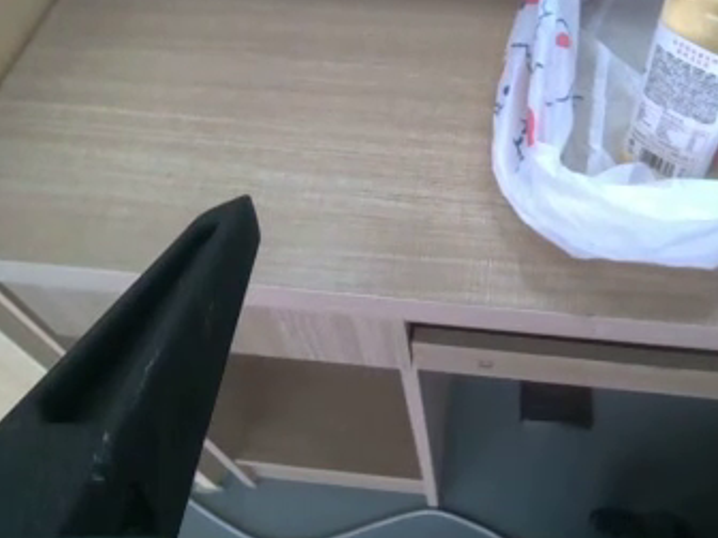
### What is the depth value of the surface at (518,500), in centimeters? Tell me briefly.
Along the camera's viewing axis, the surface at (518,500) is 98.9 centimeters out.

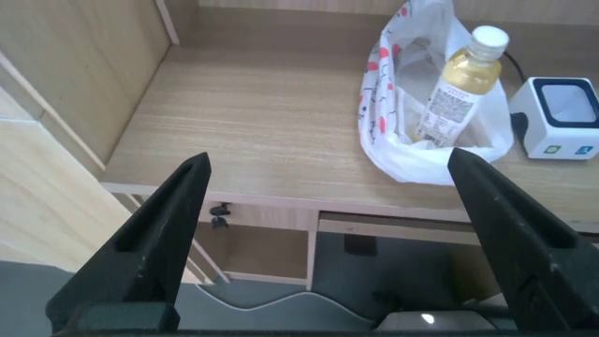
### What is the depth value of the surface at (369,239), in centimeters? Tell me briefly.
Along the camera's viewing axis, the surface at (369,239) is 108.6 centimeters out.

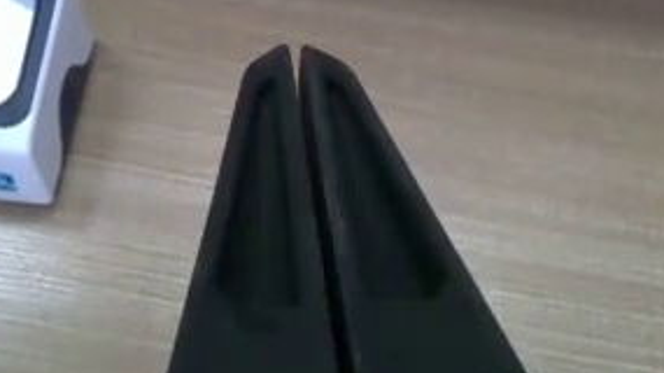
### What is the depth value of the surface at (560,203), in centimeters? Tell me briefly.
Along the camera's viewing axis, the surface at (560,203) is 41.4 centimeters out.

